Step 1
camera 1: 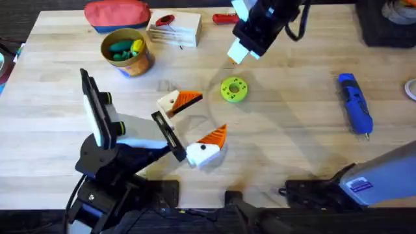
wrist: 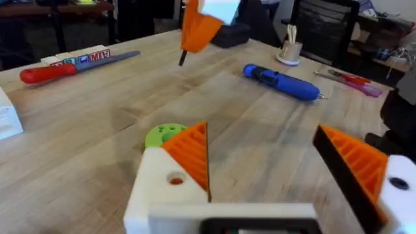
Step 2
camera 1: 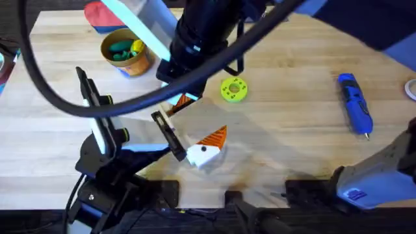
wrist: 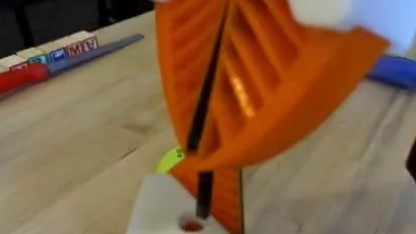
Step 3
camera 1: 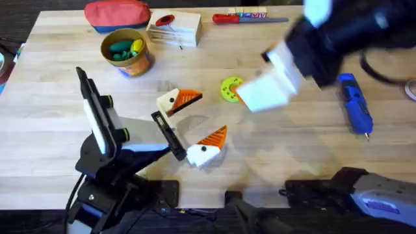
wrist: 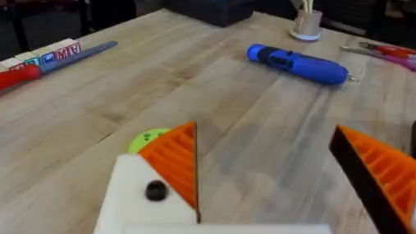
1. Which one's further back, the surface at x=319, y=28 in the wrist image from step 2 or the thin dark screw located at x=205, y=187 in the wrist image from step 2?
Farther: the thin dark screw located at x=205, y=187 in the wrist image from step 2
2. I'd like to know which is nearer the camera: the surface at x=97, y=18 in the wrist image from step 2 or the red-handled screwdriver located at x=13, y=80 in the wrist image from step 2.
Pretty sure it's the red-handled screwdriver located at x=13, y=80 in the wrist image from step 2.
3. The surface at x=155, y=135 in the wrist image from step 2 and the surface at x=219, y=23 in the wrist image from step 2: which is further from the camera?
The surface at x=155, y=135 in the wrist image from step 2 is further away.
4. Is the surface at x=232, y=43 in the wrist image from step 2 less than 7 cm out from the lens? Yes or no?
No.
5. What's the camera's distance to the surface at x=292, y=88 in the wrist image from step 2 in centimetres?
Its depth is about 9.9 cm.
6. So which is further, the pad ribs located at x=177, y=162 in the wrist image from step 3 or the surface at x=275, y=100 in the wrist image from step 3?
The surface at x=275, y=100 in the wrist image from step 3 is the farther one.
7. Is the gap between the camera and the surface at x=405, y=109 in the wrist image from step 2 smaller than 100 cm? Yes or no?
Yes.
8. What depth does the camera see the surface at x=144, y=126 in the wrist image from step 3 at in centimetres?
Around 45.0 cm.
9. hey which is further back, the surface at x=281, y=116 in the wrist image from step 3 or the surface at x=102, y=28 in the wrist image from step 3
It would be the surface at x=102, y=28 in the wrist image from step 3.
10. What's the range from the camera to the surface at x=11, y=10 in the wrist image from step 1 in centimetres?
Around 111.4 cm.
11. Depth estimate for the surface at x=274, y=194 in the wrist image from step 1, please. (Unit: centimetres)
35.3 cm from the camera.
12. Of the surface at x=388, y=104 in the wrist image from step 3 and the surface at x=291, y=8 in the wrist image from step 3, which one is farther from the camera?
The surface at x=291, y=8 in the wrist image from step 3, by depth.
